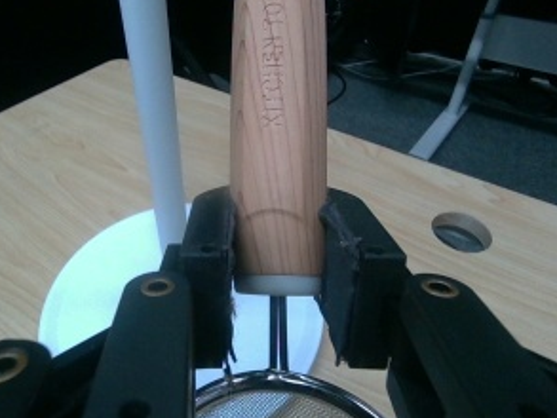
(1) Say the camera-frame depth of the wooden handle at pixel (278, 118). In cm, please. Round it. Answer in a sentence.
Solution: The camera sees the wooden handle at pixel (278, 118) at a depth of 9 centimeters.
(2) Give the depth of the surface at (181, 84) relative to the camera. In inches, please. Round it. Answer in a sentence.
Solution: The distance between the lens and the surface at (181, 84) is 23 inches.
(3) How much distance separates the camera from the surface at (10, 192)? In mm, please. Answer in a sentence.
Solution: From where the picture was taken, the surface at (10, 192) is about 399 millimeters away.
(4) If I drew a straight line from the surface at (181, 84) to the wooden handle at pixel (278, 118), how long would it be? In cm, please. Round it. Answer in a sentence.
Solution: The distance from the surface at (181, 84) to the wooden handle at pixel (278, 118) is 53 centimeters.
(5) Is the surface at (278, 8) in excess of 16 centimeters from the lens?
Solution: No.
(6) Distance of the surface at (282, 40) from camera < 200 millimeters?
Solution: Yes.
